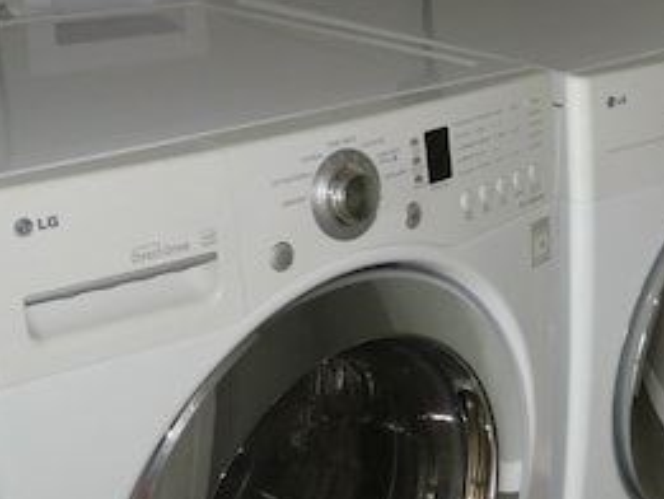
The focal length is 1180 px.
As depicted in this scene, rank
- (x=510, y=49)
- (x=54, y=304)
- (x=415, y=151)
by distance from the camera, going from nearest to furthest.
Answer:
(x=54, y=304) < (x=415, y=151) < (x=510, y=49)

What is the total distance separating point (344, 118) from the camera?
1.07 meters

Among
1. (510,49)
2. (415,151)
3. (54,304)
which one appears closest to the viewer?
(54,304)

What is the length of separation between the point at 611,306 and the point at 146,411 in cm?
60

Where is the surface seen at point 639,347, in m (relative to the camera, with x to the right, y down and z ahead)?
(0.37, 0.12, 1.39)

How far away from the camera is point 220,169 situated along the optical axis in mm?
971

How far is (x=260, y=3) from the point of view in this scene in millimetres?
1650

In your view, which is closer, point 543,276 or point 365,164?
point 365,164

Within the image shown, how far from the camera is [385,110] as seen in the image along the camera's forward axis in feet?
3.58

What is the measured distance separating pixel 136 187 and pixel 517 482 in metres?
0.59

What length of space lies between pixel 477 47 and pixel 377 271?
0.41 metres

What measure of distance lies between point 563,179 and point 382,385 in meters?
0.30

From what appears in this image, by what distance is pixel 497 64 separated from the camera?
50.5 inches

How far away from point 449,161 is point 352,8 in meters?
0.57

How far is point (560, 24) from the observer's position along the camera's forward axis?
1.55 meters

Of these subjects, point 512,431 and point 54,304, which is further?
point 512,431

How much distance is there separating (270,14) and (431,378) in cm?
61

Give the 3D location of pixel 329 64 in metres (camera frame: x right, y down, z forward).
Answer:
(0.00, -0.20, 1.29)

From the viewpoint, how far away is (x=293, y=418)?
119 centimetres

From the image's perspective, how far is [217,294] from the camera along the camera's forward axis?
0.98 meters

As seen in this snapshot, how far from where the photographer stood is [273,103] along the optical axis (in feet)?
3.66

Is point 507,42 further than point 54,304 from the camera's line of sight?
Yes

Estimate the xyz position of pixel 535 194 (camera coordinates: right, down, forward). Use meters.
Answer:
(0.22, -0.06, 1.24)
